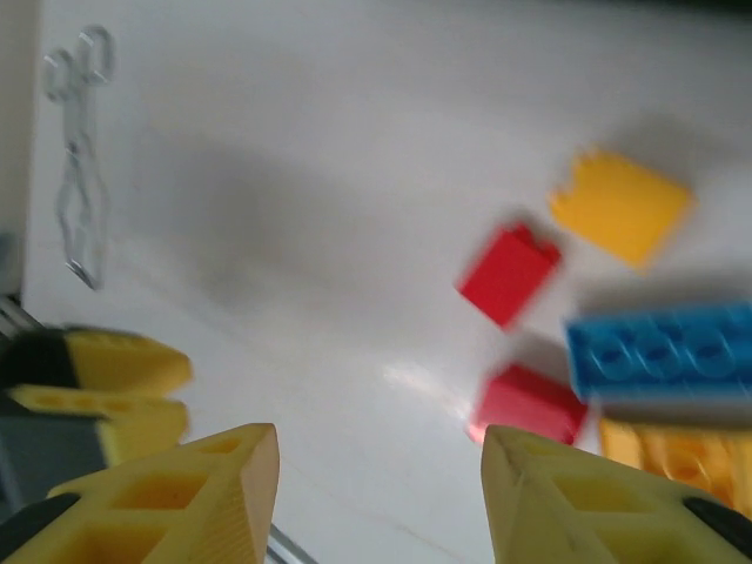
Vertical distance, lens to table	224 mm
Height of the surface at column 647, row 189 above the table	31 mm
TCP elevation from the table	148 mm
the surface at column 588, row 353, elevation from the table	20 mm
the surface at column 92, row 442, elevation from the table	144 mm
